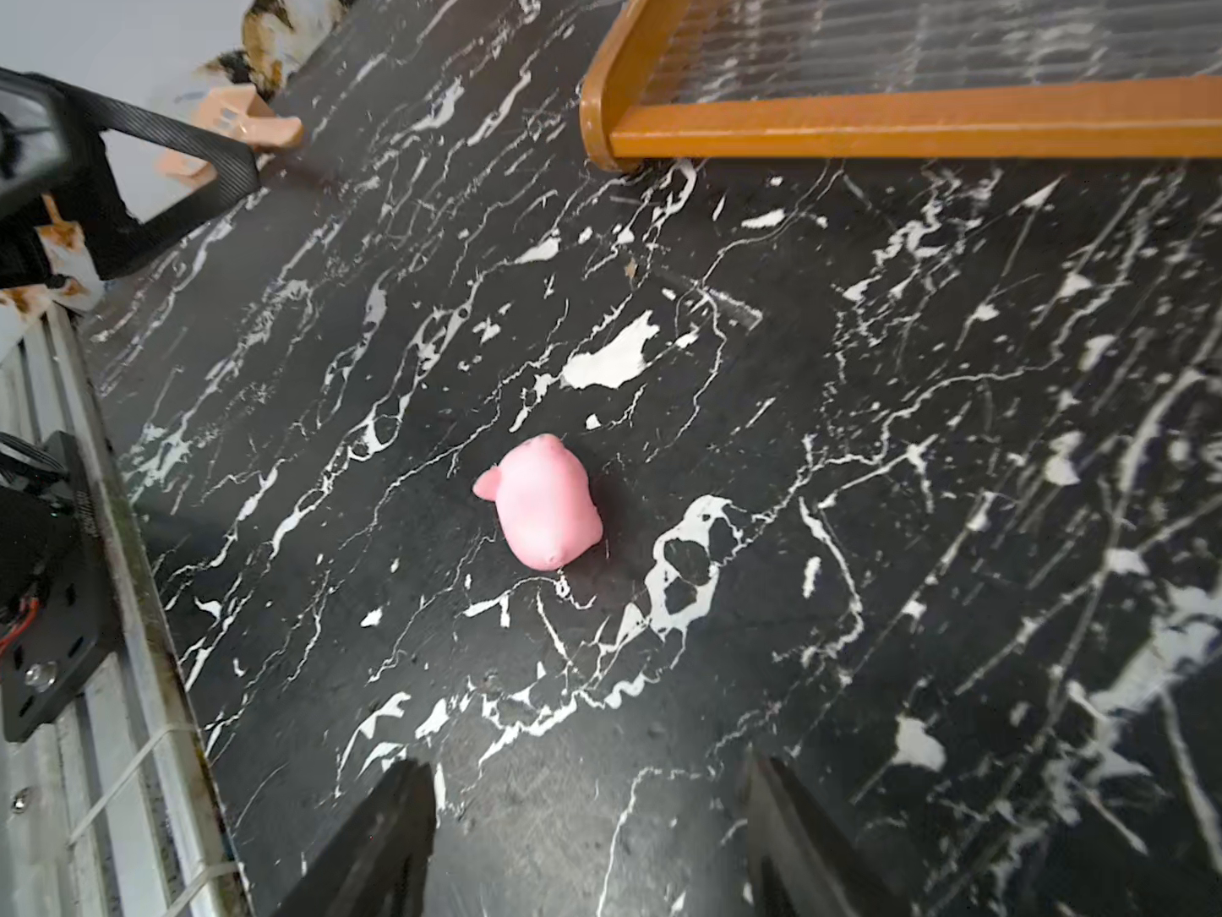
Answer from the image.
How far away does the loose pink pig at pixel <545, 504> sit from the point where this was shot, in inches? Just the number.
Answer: 7
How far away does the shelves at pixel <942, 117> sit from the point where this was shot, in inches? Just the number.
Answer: 7
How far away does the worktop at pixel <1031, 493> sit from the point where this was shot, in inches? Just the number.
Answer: 6
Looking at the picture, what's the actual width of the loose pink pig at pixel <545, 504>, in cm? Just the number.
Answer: 3
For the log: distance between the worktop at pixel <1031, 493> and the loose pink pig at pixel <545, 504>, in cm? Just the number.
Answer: 13
